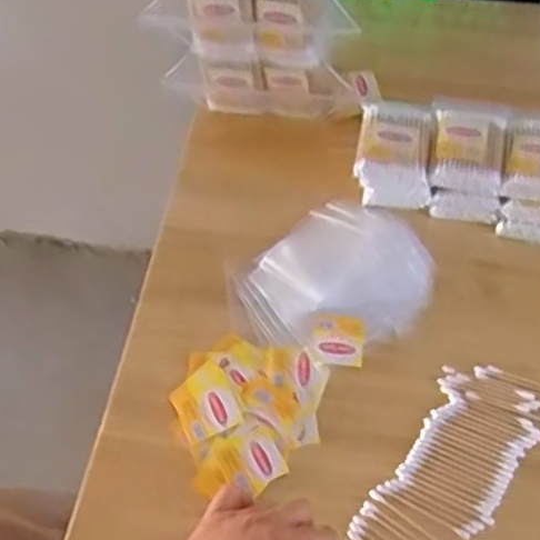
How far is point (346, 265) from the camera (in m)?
0.640
